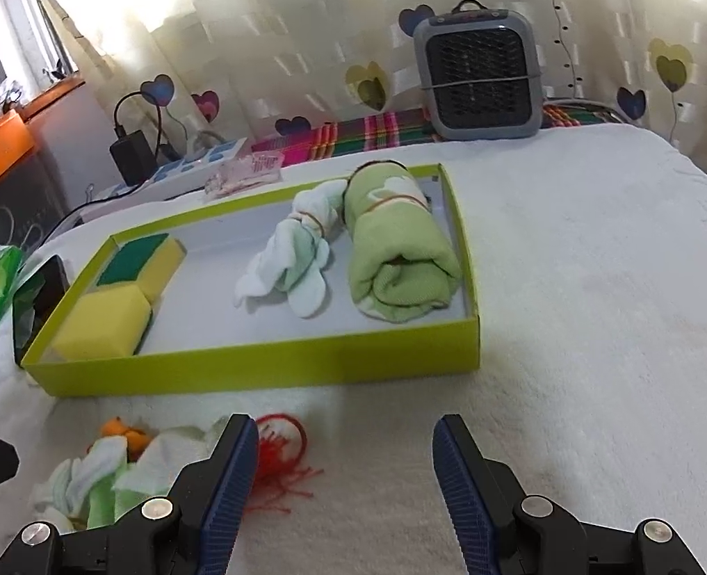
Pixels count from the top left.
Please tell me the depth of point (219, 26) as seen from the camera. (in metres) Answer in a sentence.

From the lens, point (219, 26) is about 0.435 m away.

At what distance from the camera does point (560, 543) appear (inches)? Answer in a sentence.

The camera is separated from point (560, 543) by 2.4 in.

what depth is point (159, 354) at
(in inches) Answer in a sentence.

In this image, the depth of point (159, 354) is roughly 7.4 in.

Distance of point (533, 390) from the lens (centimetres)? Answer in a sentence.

Looking through the camera, point (533, 390) is about 17.0 cm away.

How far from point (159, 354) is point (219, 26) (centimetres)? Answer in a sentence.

The direct distance between point (219, 26) and point (159, 354) works out to 43.7 cm.

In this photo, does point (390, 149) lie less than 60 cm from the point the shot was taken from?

yes

